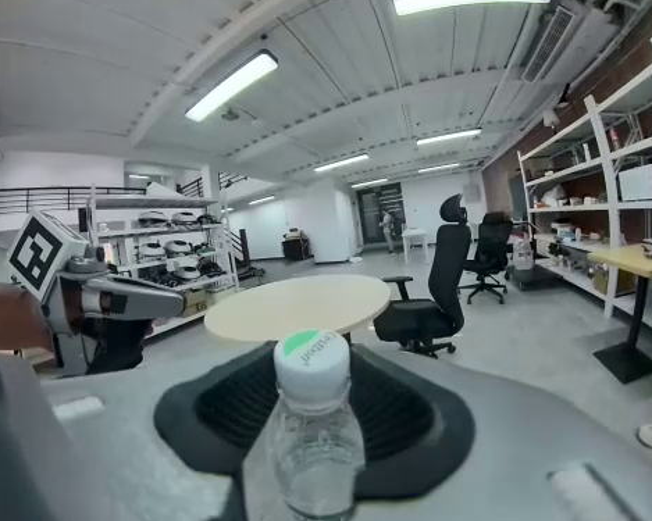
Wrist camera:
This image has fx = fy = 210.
What distance separates the spot at (349, 154) from the camera? (Unit: feet)
=> 14.1 feet.
Which is nearer to us in this shot, the spot at (456, 179) or the spot at (463, 366)?
=> The spot at (463, 366).
Does the camera see the spot at (456, 141) from a shorter distance than the spot at (173, 310)?
=> No.
distance camera the spot at (328, 152)
(Unit: feet)
=> 13.2 feet.
Give me the range from the camera to the spot at (281, 109). (Unit: feet)
=> 7.5 feet.
